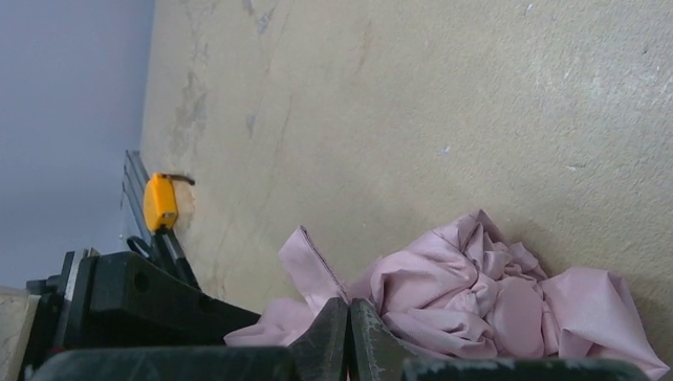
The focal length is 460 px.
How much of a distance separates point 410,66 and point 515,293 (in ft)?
0.36

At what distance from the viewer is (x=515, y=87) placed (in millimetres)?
153

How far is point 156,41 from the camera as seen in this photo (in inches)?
22.44

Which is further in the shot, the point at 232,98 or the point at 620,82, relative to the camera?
the point at 232,98

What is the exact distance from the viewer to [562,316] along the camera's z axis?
121mm

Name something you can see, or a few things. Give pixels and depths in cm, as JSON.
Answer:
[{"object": "umbrella", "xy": [472, 293], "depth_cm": 12.1}]

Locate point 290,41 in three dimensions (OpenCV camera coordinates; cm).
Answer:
(-2.8, -9.3, 28.5)

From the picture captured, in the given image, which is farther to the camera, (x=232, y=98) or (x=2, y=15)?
(x=2, y=15)

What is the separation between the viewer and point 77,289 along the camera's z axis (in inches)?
5.99

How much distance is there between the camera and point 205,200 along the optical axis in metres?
0.42

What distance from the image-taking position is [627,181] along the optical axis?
0.12 metres

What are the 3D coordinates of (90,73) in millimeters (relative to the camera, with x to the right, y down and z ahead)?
(-318, -151, 599)

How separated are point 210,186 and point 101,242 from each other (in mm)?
410

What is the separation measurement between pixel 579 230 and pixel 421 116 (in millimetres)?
80

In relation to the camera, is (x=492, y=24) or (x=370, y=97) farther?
(x=370, y=97)

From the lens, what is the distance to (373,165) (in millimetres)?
218

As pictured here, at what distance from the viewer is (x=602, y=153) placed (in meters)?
0.13

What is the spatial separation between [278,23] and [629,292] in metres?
0.26
